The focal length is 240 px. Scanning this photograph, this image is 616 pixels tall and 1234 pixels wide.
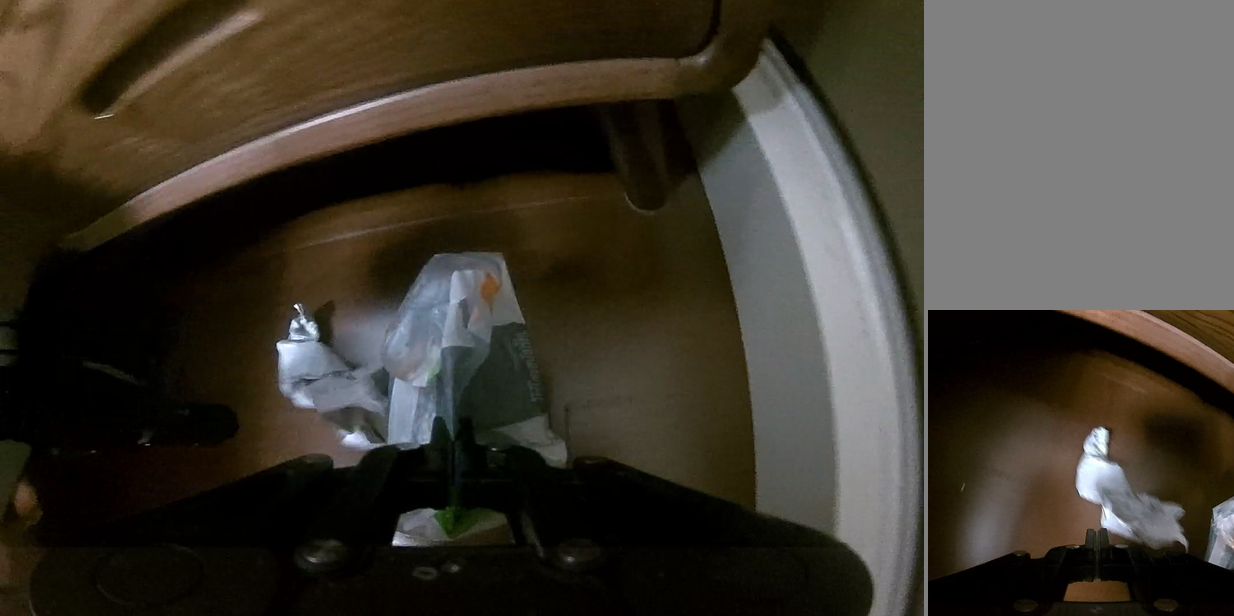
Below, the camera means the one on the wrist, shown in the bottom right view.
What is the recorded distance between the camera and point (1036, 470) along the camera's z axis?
0.755 ft

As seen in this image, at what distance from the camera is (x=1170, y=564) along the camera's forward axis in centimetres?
7.7

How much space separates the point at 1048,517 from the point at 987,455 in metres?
0.084

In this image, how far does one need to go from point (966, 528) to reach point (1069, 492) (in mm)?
110

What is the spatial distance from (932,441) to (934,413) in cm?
2.8

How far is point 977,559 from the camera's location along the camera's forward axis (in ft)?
0.701

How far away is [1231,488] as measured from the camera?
24.3 cm

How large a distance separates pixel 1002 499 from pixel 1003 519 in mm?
20

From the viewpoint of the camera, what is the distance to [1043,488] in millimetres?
230

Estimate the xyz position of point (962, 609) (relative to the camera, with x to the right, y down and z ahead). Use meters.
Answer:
(-0.035, 0.041, 0.054)

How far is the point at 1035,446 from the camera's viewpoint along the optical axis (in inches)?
9.09

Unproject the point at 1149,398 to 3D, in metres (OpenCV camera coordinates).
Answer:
(0.074, -0.071, 0.251)

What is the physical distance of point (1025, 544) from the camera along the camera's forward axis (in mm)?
222

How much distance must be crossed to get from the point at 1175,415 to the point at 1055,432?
13.2cm

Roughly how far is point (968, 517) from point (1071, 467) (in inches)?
4.46

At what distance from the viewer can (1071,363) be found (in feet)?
0.789

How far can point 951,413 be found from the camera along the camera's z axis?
215mm

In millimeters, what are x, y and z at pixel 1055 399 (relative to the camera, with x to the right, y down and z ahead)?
(-26, -63, 236)
